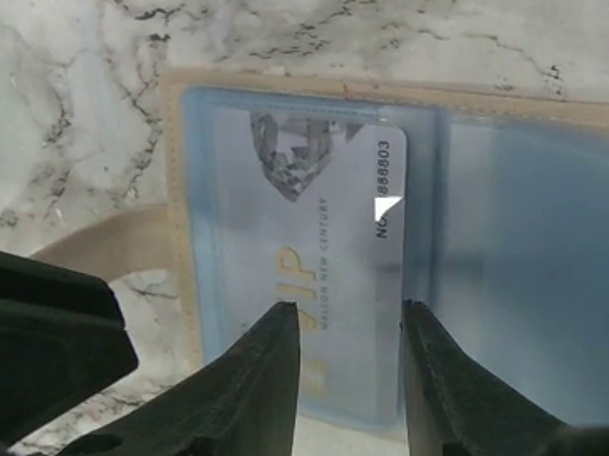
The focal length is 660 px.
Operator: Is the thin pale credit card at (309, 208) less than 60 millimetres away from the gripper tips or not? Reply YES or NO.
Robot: YES
